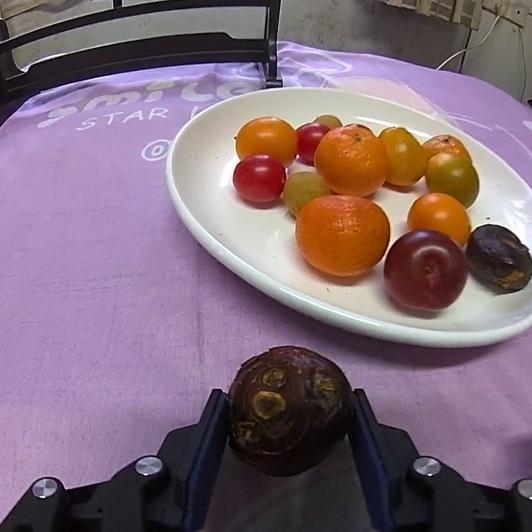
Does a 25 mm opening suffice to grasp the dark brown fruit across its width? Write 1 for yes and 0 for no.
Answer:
0
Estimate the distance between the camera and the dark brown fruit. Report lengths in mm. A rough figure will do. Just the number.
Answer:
103
